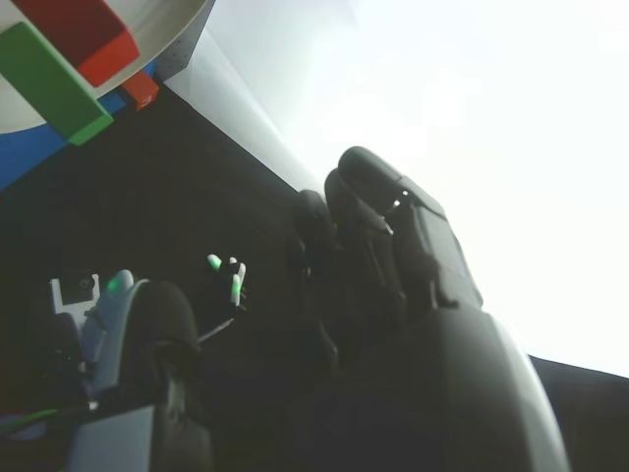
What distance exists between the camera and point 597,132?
12.88 inches

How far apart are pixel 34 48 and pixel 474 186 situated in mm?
452

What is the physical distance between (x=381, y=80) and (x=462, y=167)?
0.507ft

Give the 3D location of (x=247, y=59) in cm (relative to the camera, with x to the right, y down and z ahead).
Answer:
(-12.8, -27.4, 46.1)

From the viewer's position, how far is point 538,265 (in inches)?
19.47

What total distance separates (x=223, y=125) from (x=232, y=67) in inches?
3.94

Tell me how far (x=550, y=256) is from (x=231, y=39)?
21.55 inches

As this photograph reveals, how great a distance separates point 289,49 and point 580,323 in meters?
0.615

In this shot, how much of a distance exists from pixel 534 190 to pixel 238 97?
0.456 metres

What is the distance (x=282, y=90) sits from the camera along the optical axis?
0.479 m

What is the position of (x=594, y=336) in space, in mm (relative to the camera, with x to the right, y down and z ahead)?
(438, 145, 544)

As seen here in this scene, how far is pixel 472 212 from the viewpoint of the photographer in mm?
480

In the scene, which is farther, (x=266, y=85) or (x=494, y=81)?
(x=266, y=85)

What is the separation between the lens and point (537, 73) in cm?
31.6

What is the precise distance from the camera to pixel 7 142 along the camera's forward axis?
0.278m

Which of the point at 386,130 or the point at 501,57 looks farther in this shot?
the point at 386,130

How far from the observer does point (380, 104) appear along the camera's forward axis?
0.425 meters

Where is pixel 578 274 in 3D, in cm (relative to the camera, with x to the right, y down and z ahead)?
(35.3, 3.4, 47.0)

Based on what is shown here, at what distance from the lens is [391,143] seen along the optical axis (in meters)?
0.459

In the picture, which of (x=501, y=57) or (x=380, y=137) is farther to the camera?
(x=380, y=137)

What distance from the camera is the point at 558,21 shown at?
27.8 centimetres
